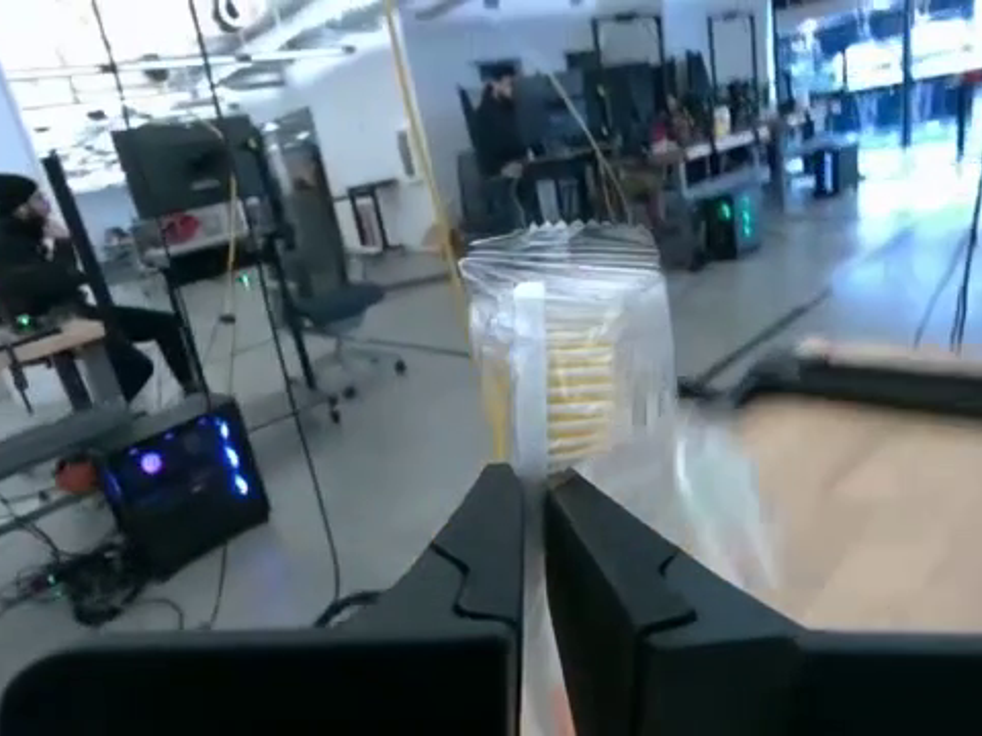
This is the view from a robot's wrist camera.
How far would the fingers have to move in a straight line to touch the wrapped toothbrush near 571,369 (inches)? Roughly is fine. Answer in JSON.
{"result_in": 1}
